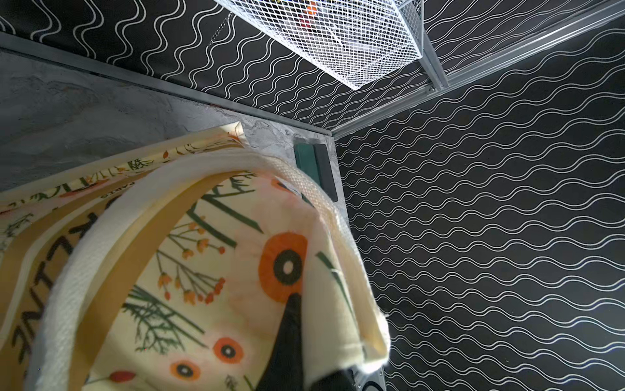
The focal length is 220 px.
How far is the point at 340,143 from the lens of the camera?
0.94 m

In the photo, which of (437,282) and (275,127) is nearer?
(275,127)

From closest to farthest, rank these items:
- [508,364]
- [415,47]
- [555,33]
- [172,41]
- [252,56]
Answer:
[415,47]
[172,41]
[252,56]
[555,33]
[508,364]

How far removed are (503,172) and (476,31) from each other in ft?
1.13

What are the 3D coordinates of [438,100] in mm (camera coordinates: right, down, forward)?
(415, -256, 697)

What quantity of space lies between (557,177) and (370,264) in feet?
1.87

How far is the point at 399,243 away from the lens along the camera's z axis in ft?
2.54

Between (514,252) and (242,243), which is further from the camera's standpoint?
(514,252)

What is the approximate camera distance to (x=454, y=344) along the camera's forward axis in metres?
0.66

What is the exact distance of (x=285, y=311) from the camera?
7.7cm

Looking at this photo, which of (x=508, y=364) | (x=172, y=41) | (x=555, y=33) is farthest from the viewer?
(x=508, y=364)

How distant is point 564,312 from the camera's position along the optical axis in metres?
0.52

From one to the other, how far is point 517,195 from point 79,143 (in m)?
0.93

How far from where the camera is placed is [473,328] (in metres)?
0.63

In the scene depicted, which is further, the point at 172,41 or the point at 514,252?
the point at 514,252

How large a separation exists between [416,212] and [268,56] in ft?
2.05

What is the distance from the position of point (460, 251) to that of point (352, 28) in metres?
0.68

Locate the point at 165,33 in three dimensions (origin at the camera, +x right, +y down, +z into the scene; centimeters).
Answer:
(-23.5, -23.5, 35.8)

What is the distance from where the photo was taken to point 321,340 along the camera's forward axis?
66mm

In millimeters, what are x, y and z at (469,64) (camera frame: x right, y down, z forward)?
(460, -326, 622)

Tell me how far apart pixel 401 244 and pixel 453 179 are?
0.858 ft

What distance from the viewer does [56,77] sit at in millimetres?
312

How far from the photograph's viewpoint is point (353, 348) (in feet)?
0.21
